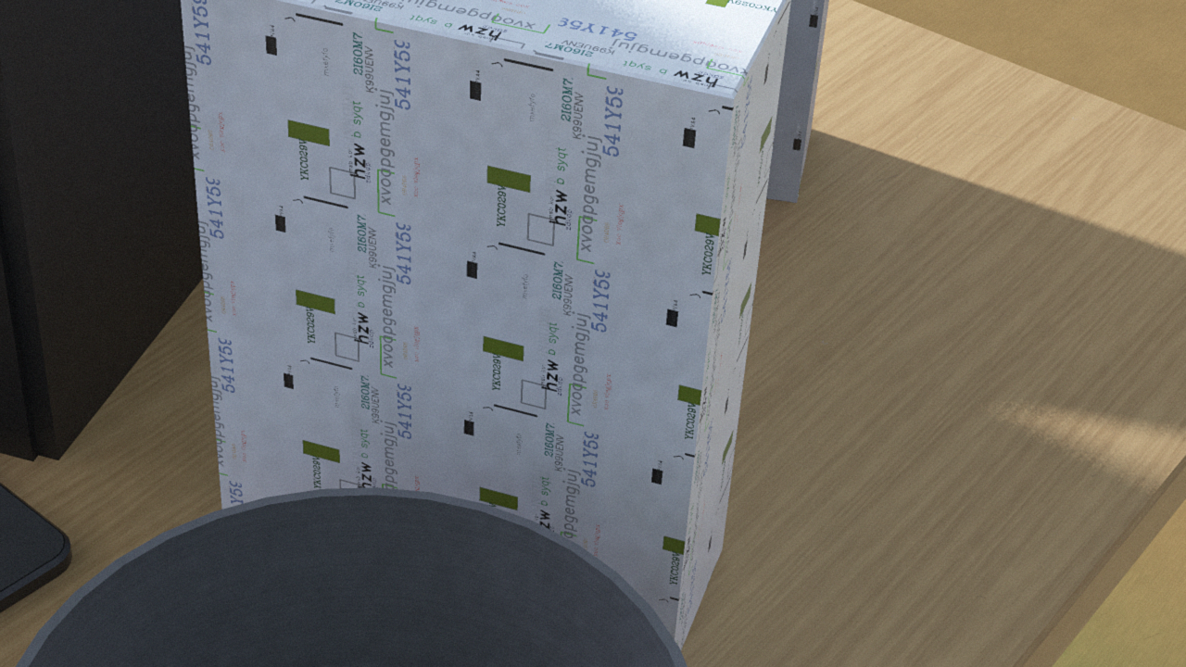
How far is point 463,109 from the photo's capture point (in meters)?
0.54

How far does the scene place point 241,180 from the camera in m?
0.58

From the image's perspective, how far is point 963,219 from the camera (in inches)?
33.24

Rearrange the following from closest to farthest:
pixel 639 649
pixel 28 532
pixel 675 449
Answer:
pixel 639 649 → pixel 675 449 → pixel 28 532

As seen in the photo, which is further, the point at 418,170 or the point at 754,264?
the point at 754,264

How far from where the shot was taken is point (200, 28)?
1.802ft

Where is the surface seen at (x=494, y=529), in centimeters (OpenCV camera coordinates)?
(-2.7, 5.3, 55.8)

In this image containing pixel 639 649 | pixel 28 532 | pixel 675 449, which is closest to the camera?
pixel 639 649

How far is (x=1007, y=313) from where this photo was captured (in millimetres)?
796

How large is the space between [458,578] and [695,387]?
0.277 ft

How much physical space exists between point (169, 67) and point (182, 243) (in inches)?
2.91

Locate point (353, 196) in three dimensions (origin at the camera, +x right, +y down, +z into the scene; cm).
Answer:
(-6.6, -3.7, 56.7)

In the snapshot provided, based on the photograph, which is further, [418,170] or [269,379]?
[269,379]

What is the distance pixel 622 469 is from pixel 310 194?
11.8 cm

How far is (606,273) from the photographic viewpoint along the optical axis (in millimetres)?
554

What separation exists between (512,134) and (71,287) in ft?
0.70

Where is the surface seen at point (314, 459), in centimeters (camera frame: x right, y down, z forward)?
(-8.5, 3.8, 63.3)

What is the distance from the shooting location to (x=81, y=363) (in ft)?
2.31

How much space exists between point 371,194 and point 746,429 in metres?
0.22

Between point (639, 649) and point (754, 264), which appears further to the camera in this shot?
point (754, 264)

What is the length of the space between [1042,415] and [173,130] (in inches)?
12.90

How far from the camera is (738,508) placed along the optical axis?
0.70m

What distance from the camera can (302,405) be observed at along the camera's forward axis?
2.036ft
